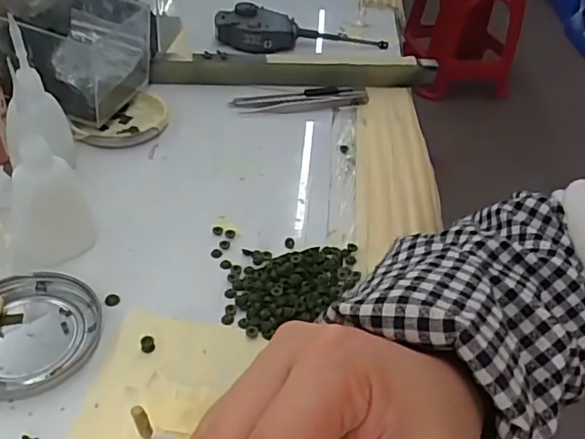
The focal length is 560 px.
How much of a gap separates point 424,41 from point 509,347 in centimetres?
236.9

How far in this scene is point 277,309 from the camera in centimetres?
32.8

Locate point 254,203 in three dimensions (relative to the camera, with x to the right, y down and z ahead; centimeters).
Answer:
(-2.8, -1.2, 41.4)

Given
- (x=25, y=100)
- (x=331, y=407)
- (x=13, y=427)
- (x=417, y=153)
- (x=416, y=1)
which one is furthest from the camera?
(x=416, y=1)

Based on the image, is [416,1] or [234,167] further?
[416,1]

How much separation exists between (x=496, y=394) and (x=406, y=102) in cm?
40.3

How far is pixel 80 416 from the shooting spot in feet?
0.903

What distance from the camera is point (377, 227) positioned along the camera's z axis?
390 mm

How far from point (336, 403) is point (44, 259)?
24.5cm

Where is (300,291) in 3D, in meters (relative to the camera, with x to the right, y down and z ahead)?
(0.005, 0.044, 0.339)

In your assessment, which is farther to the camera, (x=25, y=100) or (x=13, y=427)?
(x=25, y=100)

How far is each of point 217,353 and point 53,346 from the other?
0.089m

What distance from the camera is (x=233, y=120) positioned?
49.6 centimetres

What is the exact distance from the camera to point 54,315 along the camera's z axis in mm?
318

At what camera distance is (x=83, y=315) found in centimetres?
32.0

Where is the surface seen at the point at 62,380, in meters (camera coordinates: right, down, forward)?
(-0.119, 0.083, 0.288)

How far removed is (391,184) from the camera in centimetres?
43.4

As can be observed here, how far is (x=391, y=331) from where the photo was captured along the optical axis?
216 millimetres

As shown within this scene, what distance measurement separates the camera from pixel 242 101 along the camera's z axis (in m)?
0.512

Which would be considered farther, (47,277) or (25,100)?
(25,100)

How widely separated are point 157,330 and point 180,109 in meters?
0.237

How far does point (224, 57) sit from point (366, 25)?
236mm

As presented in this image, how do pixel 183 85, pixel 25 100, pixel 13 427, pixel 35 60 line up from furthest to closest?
pixel 183 85 → pixel 35 60 → pixel 25 100 → pixel 13 427
